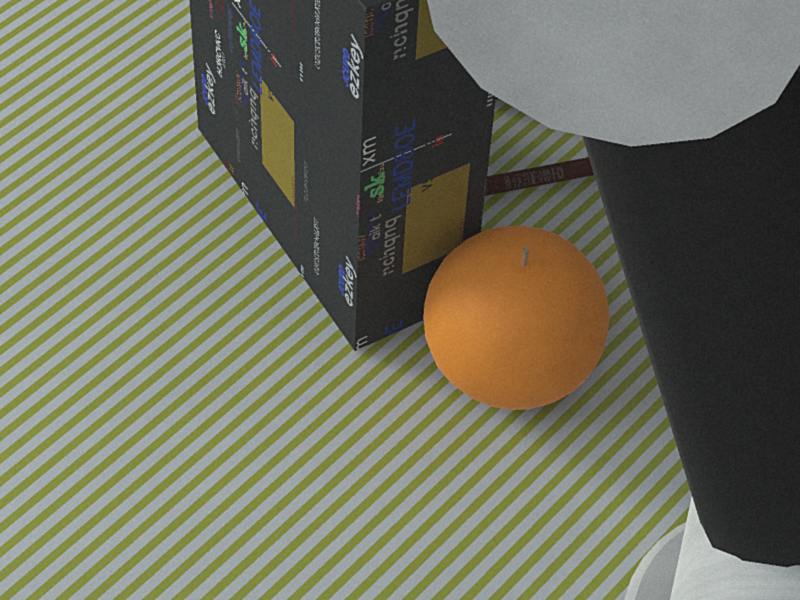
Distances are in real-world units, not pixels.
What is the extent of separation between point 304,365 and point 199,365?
0.155 ft

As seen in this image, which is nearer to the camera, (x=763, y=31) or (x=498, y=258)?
(x=763, y=31)

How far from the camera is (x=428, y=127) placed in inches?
29.82

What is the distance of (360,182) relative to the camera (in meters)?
0.76

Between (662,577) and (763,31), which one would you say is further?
(662,577)

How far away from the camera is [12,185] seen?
90.6 cm

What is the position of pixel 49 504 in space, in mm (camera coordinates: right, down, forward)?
(-149, 87, 798)

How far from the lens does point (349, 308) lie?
835 mm

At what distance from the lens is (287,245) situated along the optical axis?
2.881 feet

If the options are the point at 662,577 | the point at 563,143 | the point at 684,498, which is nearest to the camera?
the point at 662,577

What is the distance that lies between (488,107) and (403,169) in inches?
1.70

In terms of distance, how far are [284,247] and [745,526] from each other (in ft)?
1.08

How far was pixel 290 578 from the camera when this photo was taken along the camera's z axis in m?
0.78

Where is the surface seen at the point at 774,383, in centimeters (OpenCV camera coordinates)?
(11.2, 2.5, 55.9)

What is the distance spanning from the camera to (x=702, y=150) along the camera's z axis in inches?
19.31

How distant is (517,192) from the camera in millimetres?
915

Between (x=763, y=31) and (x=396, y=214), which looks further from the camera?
(x=396, y=214)

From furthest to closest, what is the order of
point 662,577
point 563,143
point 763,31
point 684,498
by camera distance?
point 563,143, point 684,498, point 662,577, point 763,31

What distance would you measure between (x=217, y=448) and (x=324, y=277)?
0.09 m

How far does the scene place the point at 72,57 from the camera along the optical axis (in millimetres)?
960

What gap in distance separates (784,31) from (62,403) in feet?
1.56

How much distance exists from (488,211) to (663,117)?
1.461ft

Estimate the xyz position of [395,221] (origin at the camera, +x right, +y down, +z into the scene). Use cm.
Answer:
(-0.2, -3.3, 79.4)
